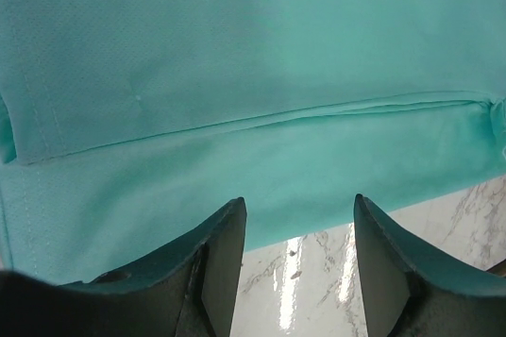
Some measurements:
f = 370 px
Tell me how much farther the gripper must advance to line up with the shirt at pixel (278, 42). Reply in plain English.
Projected onto the approach axis, the distance from the fingertips to the shirt at pixel (278, 42) comes to 4.3 inches.
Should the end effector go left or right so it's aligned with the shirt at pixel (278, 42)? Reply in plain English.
Relative to the gripper, the shirt at pixel (278, 42) is on the left.
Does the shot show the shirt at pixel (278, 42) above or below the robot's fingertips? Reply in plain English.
The shirt at pixel (278, 42) appears above the robot's fingertips in the shot.
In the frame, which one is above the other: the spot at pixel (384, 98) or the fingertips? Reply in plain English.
In the frame, the spot at pixel (384, 98) is above the fingertips.
